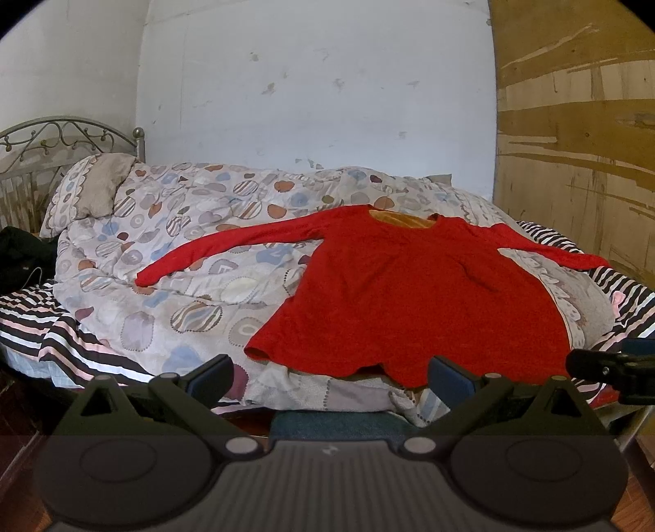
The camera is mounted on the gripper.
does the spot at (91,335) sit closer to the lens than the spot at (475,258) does yes
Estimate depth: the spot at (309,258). 19.0in
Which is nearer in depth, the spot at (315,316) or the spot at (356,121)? the spot at (315,316)
